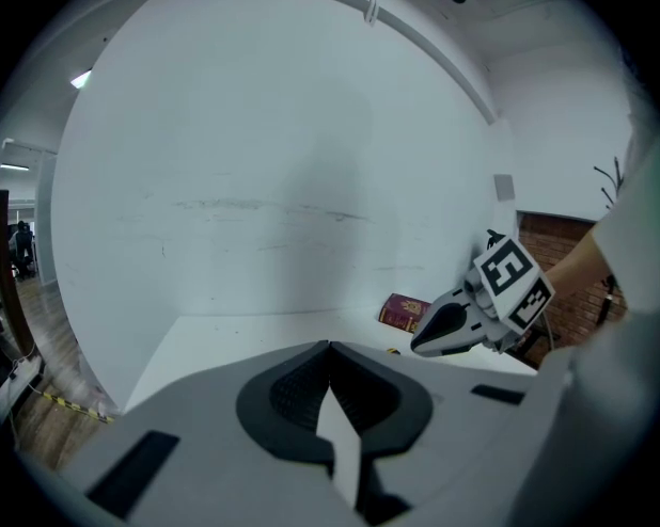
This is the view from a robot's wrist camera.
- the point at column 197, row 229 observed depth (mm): 312
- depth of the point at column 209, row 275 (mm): 346
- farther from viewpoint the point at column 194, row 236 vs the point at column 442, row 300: point at column 194, row 236
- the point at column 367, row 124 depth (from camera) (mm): 398
